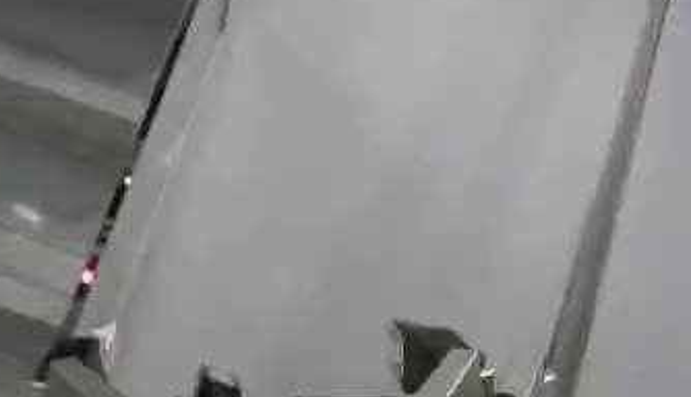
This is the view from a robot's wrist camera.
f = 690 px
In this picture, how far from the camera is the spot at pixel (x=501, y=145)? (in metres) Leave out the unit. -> 1.84
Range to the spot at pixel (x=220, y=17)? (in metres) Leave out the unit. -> 1.42
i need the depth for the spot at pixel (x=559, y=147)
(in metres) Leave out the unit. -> 1.88
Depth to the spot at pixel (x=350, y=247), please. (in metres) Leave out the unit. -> 1.71
